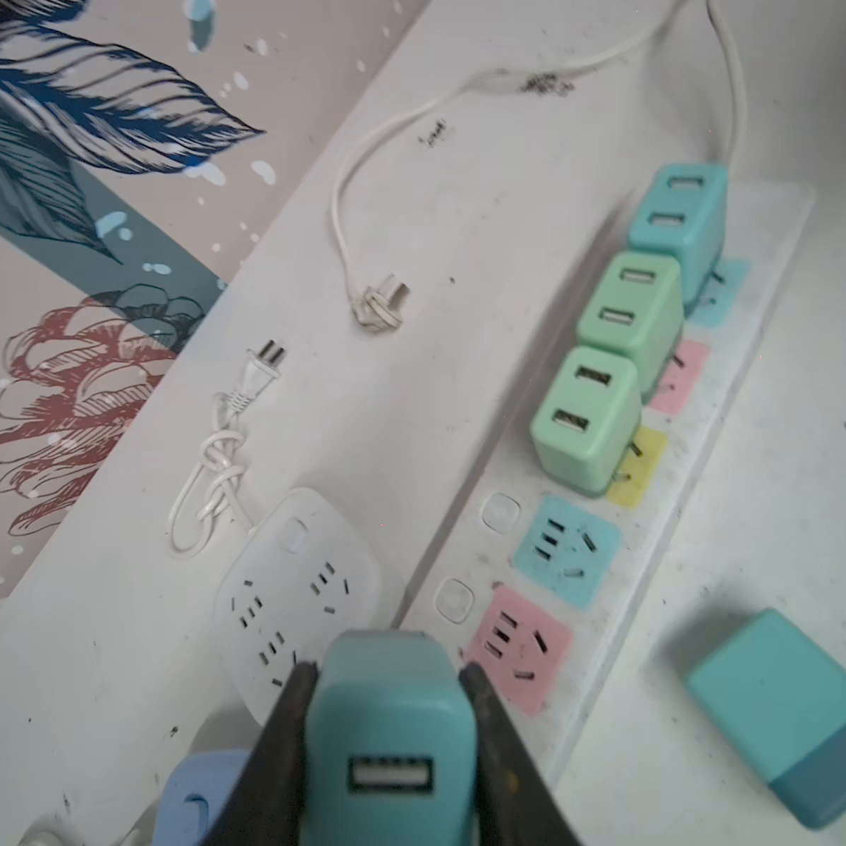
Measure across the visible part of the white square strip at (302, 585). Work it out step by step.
Real size ≈ 10.3 cm
Opposite edges: (218, 652), (363, 538)
Apparent size = √((363 − 218)² + (652 − 538)²) = 184 px
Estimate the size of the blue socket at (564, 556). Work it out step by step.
Real size ≈ 3.4 cm
Opposite edges: (547, 589), (588, 512)
Apparent size = √((588 − 547)² + (589 − 512)²) = 87 px
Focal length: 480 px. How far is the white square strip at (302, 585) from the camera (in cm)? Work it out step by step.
Distance = focal length × real size ÷ apparent size = 480 × 10.3 ÷ 184 = 26.9 cm
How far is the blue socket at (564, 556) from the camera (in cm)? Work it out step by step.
Distance = focal length × real size ÷ apparent size = 480 × 3.4 ÷ 87 = 18.8 cm
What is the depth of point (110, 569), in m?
0.389
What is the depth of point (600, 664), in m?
0.176
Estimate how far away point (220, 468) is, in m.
0.349
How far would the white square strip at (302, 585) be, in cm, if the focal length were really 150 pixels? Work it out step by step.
Distance = focal length × real size ÷ apparent size = 150 × 10.3 ÷ 184 = 8.4 cm
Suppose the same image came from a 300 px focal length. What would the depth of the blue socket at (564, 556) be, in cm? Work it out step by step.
Distance = focal length × real size ÷ apparent size = 300 × 3.4 ÷ 87 = 11.7 cm
